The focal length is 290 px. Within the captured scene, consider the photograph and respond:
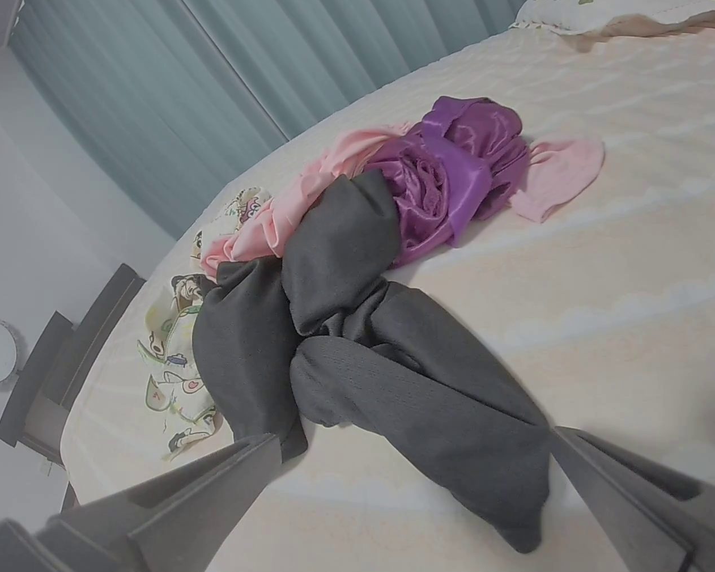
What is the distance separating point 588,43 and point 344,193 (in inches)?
21.29

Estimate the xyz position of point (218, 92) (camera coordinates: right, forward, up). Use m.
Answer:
(-0.846, 1.488, 1.115)

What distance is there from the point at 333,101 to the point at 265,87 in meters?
0.397

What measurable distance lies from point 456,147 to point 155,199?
9.236 ft

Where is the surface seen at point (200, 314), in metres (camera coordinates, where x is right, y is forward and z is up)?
(-0.132, 0.236, -0.024)

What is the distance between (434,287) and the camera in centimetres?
19.4

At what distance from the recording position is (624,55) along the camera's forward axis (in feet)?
0.809

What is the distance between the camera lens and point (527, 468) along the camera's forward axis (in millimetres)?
88

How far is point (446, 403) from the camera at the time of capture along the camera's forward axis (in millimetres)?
120

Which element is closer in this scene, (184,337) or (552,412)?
(552,412)

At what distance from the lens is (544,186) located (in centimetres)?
18.4

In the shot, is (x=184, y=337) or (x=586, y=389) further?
(x=184, y=337)

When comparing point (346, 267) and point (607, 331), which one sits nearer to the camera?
point (607, 331)

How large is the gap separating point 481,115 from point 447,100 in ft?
0.139

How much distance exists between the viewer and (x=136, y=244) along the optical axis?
7.504ft

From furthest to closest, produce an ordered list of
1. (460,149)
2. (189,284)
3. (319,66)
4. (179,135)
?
(179,135) → (319,66) → (189,284) → (460,149)

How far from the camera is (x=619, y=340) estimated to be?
102 mm

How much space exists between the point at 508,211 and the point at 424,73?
848 mm

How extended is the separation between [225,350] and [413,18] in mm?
1541

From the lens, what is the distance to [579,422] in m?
0.095

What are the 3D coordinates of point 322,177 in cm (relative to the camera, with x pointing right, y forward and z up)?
(-3.1, 24.4, 9.2)

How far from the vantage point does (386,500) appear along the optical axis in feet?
0.408

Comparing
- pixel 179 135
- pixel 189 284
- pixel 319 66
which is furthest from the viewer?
pixel 179 135
